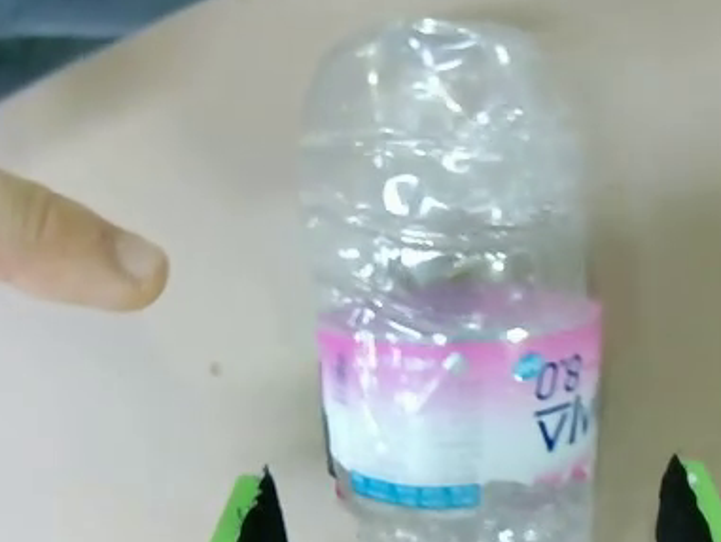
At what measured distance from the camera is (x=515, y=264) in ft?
0.353

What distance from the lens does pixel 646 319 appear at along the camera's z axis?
14.9 centimetres

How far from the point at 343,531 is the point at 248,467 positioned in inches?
1.27

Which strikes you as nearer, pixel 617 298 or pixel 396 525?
pixel 396 525

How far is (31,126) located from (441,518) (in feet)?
0.530

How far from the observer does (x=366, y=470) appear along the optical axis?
0.394 ft

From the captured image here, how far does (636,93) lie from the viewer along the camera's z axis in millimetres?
141

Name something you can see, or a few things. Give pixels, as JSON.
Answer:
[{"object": "clear labelled water bottle", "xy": [455, 381]}]

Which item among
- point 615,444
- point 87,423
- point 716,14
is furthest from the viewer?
point 87,423

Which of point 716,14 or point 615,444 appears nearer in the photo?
point 716,14

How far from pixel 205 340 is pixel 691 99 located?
13.7cm

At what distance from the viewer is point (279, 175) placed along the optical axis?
170mm

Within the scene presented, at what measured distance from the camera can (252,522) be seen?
0.403 feet

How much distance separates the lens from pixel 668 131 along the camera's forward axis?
140mm

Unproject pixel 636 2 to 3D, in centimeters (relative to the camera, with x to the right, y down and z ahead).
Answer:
(6.0, -6.0, 13.7)

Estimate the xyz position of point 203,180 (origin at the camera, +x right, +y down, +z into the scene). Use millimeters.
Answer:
(-41, -23, 176)

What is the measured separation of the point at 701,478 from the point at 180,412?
14.0 cm

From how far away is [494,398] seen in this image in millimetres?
108
